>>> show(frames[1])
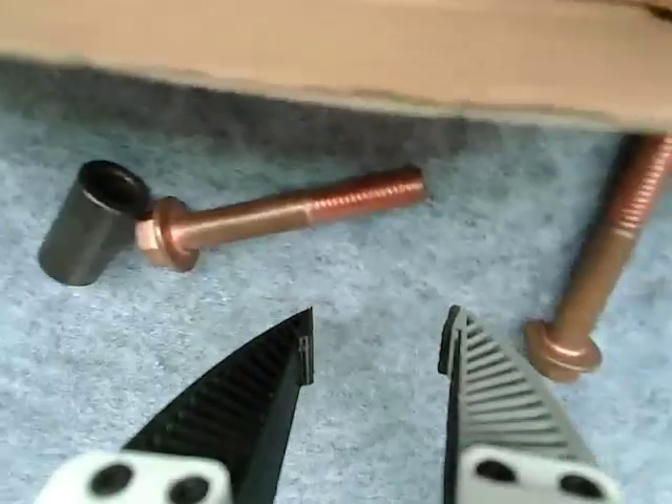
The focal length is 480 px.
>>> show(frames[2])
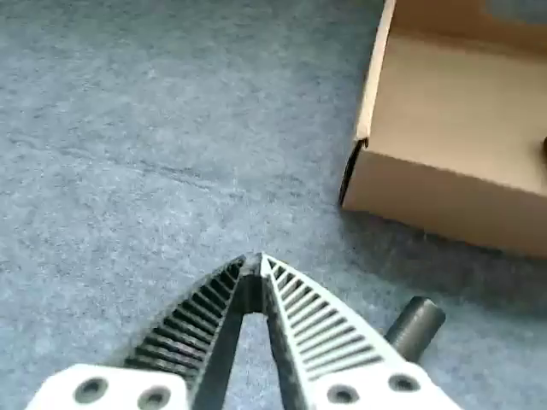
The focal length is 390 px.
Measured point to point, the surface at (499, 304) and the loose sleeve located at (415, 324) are 4.8 centimetres apart.
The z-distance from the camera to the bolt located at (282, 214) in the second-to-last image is 12.4 centimetres.
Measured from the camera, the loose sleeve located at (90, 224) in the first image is 12.6 centimetres away.
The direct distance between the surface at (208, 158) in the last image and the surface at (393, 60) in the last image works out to 13.7 centimetres.
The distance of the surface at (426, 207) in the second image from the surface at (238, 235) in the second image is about 9.4 centimetres.
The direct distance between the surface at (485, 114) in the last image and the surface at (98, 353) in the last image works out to 25.1 centimetres.
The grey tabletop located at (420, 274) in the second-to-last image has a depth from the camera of 13.3 centimetres.
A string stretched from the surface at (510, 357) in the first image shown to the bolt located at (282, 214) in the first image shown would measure 6.4 centimetres.
